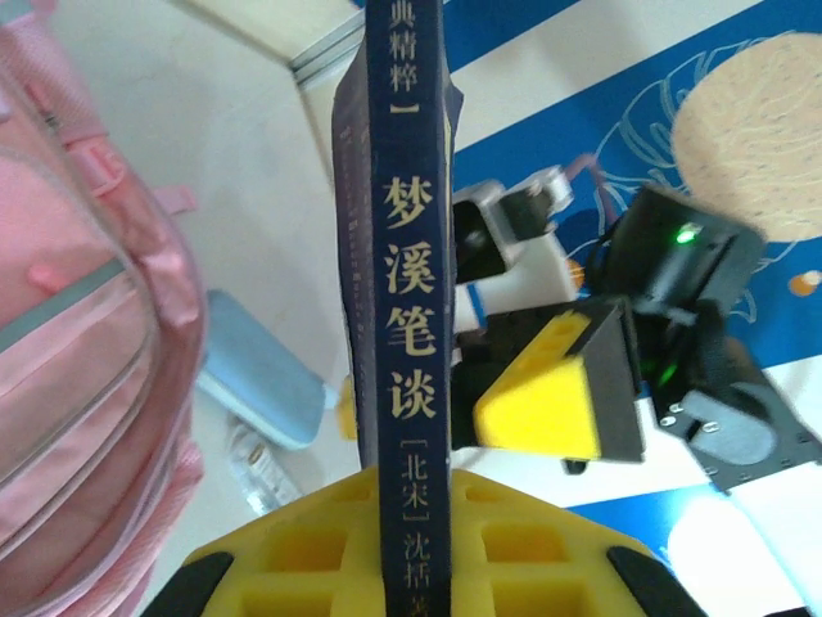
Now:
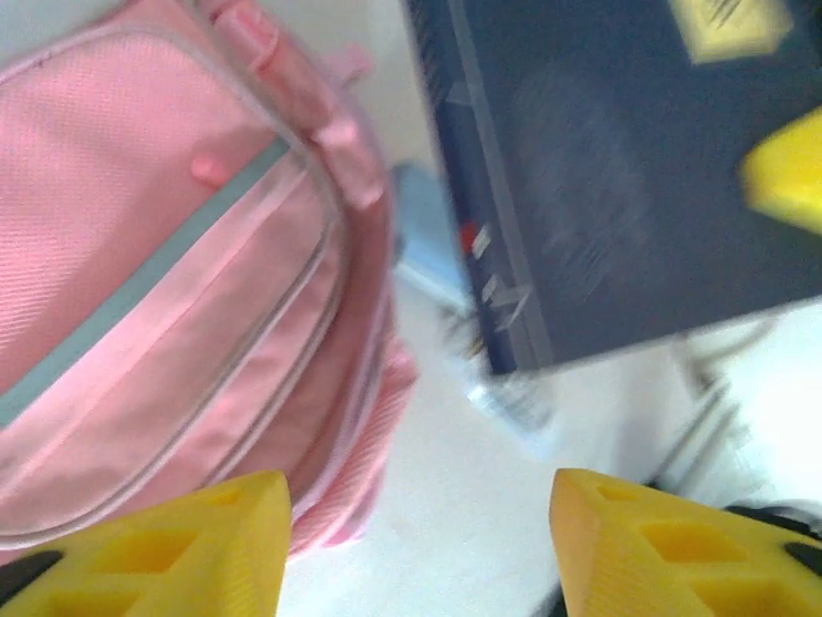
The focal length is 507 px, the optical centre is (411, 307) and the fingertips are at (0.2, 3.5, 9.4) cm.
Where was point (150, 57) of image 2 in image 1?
[9, 177]
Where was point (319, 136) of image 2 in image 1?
[146, 259]
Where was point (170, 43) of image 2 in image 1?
[29, 167]
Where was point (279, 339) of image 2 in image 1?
[84, 432]
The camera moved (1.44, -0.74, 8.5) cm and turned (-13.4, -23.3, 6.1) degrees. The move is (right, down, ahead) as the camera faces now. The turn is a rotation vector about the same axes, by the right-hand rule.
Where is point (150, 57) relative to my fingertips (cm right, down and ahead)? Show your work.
In image 1: (9, 177)
Lens distortion: small
Without the rotation = (9, 177) rotated by (13.4, 23.3, -6.1) degrees = (243, 110)
Parallax in x = 243 − 150 = 93 px
Pixels from centre = 243 − 411 = -168 px
Depth = (focal length × move right − pixels from centre × move ahead) / parallax = (507 × 1.44 − (-168) × 8.5) / 93 = (730.08 − (-1428)) / 93 = 2158.08 / 93 = 23.2 cm
Right of the camera ≈ -12.1 cm
Down from the camera ≈ -11.6 cm
From the fingertips = (right, down, depth) − fingertips = (-12.1, -11.6, 23.2) − (0.2, 3.5, 9.4) = (-12.3, -15.1, 13.8) cm
Would closing now pinch that exact spot? no
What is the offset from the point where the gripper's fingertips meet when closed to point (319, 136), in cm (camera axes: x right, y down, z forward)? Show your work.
In image 1: (146, 259)
Lens distortion: small
Without the rotation = (146, 259) rotated by (13.4, 23.3, -6.1) degrees = (358, 163)
Parallax in x = 358 − 319 = 39 px
Pixels from centre = 358 − 411 = -53 px
Depth = (focal length × move right − pixels from centre × move ahead) / parallax = (507 × 1.44 − (-53) × 8.5) / 39 = (730.08 − (-450.5)) / 39 = 1180.58 / 39 = 30.3 cm
Right of the camera = (x − centre x) × depth / focal length = (319 − 411) × 30.3 / 507 = -5.5 cm
Down from the camera = (y − centre y) × depth / focal length = (136 − 307) × 30.3 / 507 = -10.2 cm
From the fingertips = (right, down, depth) − fingertips = (-5.5, -10.2, 30.3) − (0.2, 3.5, 9.4) = (-5.7, -13.7, 20.9) cm
Would closing now pinch that exact spot? no
